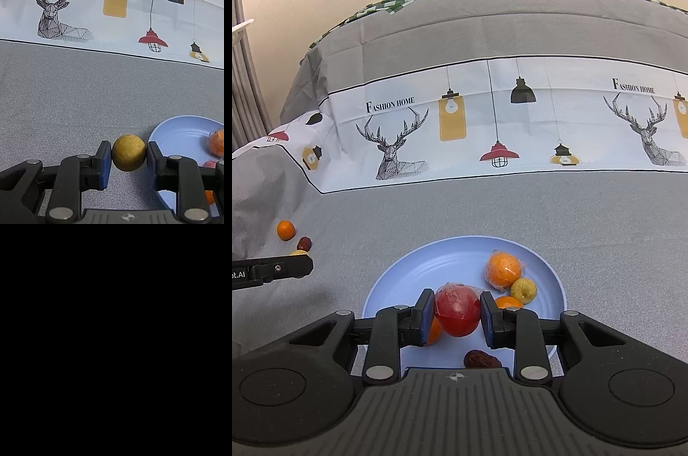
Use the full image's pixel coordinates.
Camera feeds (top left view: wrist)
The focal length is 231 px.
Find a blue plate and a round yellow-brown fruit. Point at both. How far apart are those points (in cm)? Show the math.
Blue plate: pixel (177, 135), depth: about 32.9 cm
Round yellow-brown fruit: pixel (129, 152), depth: about 13.9 cm
Offset in the image plane: about 7.5 cm
Depth offset = 32.9 - 13.9 = 19.0 cm
Straight-line distance = sqrt(offset in the image plane^2 + depth offset^2) = sqrt(7.5^2 + 19.0^2) = 20.4 cm
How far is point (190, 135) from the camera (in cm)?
33.9
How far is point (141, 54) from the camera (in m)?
0.520
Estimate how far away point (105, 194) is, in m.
0.229
